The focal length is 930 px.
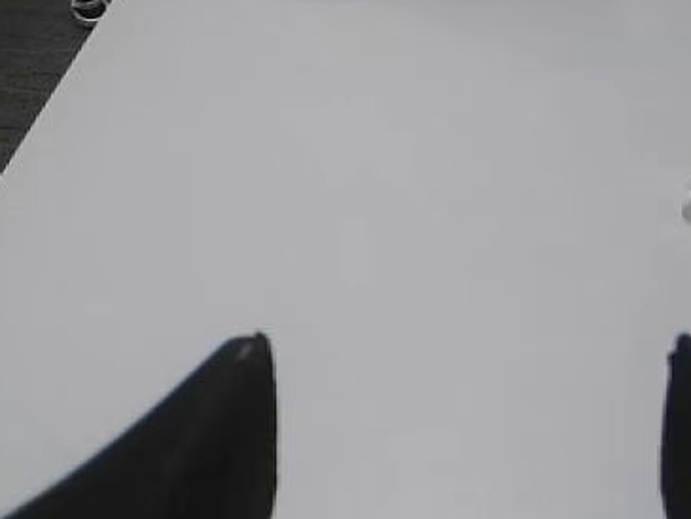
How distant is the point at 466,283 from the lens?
430mm

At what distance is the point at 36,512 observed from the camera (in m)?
0.085

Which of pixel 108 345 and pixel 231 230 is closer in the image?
pixel 108 345

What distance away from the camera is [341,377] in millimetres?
404

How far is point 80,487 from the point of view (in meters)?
0.088

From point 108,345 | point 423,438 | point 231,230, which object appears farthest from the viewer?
point 231,230

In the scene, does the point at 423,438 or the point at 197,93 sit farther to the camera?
the point at 197,93

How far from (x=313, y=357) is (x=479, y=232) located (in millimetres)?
101

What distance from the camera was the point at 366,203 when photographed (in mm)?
465

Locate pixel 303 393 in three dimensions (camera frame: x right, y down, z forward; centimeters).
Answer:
(-1.7, 5.5, 40.2)

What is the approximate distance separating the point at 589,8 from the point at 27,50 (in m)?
1.412

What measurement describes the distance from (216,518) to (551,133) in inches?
16.31

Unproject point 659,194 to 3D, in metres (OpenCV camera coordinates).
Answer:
(0.158, -0.032, 0.453)

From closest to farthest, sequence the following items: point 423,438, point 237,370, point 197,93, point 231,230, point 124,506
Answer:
point 124,506 < point 237,370 < point 423,438 < point 231,230 < point 197,93

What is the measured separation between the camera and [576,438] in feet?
1.239

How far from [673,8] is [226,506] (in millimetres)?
521

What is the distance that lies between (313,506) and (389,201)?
0.156m

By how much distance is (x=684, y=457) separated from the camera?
0.352 ft

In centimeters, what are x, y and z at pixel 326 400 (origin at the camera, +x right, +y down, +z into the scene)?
(-0.7, 5.8, 39.9)

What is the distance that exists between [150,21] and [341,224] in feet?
0.673

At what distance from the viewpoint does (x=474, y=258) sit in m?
0.438

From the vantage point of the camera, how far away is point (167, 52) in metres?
0.550

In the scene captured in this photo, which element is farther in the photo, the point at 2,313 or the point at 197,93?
the point at 197,93
